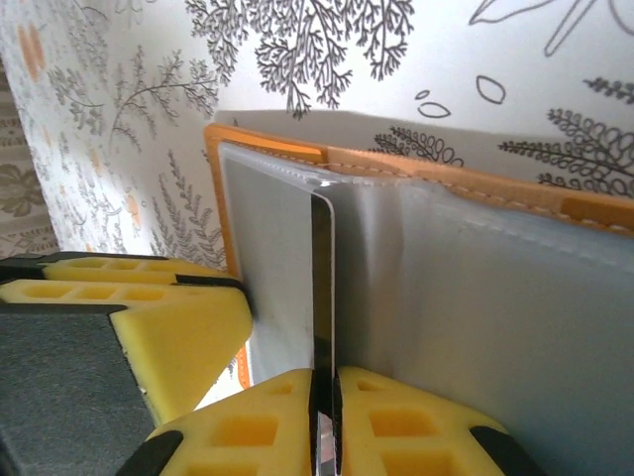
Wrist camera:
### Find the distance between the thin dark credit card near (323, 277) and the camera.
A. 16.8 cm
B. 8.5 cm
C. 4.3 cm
B. 8.5 cm

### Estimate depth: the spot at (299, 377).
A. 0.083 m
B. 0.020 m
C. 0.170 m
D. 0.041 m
A. 0.083 m

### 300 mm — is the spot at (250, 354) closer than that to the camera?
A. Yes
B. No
A. Yes

